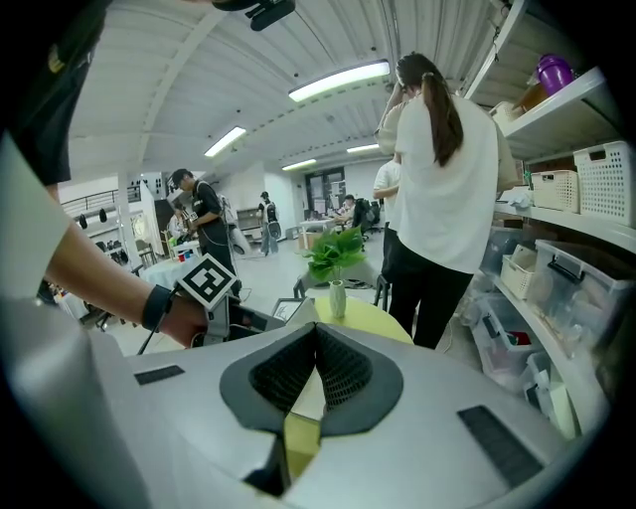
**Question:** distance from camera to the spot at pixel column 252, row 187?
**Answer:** 4128 millimeters.

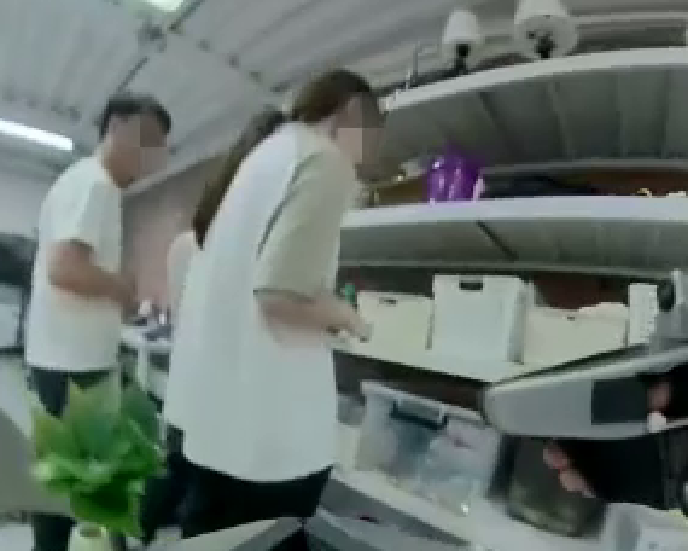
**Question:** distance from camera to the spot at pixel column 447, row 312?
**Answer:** 1060 millimeters.

